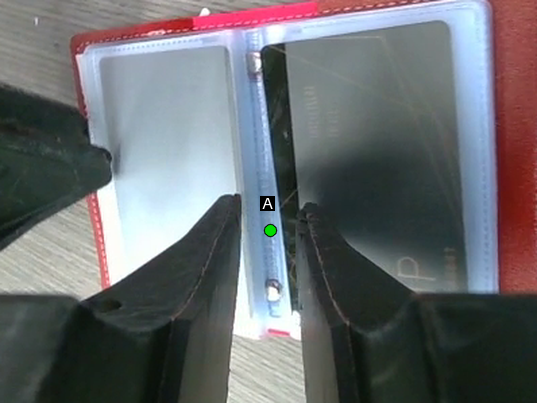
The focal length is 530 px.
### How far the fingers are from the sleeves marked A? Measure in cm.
Around 1.3 centimetres

